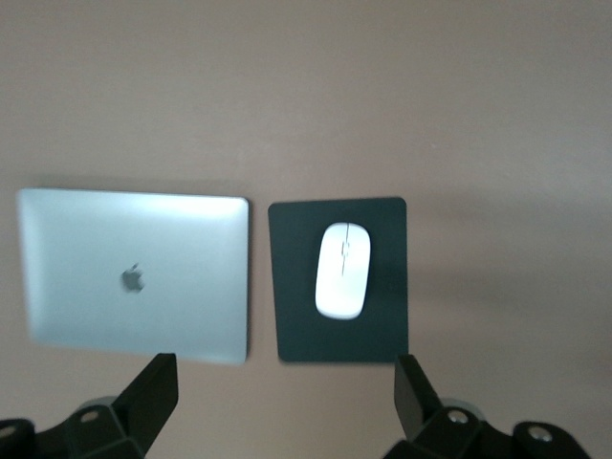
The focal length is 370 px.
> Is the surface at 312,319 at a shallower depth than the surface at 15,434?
no
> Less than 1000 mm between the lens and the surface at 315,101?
yes
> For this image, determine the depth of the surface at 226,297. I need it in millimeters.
460 mm
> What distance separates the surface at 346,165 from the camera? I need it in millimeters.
430 mm
